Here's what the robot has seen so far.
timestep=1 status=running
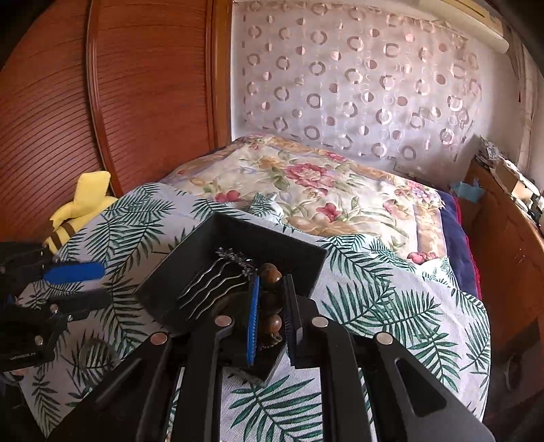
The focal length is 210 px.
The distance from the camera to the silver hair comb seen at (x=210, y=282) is 8.2 inches.
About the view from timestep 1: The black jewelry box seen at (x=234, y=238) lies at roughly 9.0 inches from the camera.
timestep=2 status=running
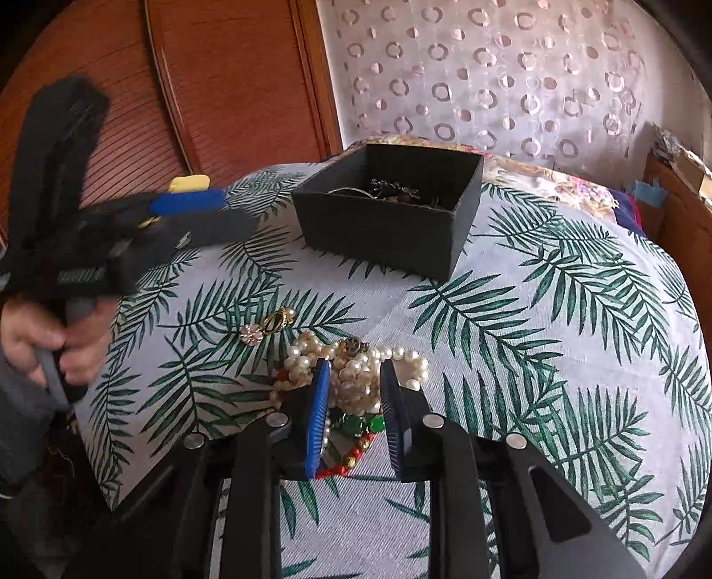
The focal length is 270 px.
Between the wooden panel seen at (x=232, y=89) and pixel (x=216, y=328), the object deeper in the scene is the wooden panel seen at (x=232, y=89).
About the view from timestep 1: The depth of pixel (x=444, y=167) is 53.5 inches.
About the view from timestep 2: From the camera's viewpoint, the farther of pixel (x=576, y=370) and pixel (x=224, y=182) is pixel (x=224, y=182).
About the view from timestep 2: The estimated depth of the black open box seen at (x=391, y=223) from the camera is 6.7 inches.
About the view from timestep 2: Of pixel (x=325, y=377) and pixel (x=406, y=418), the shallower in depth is pixel (x=406, y=418).
